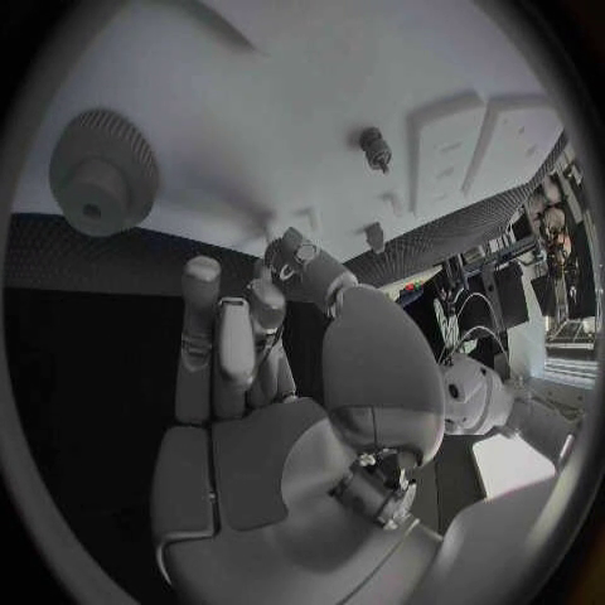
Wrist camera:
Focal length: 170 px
What is the distance between the camera and the point at x=436, y=192? Answer in a sentence.
Answer: The camera is 11.5 cm from the point at x=436, y=192.
Am I right that the point at x=284, y=212 is closer to the camera than the point at x=343, y=174, or not?
Answer: No.
Can you tell me whether the point at x=432, y=175 or the point at x=347, y=219 is closer to the camera? Tell me briefly.
Answer: Looks like the point at x=432, y=175.
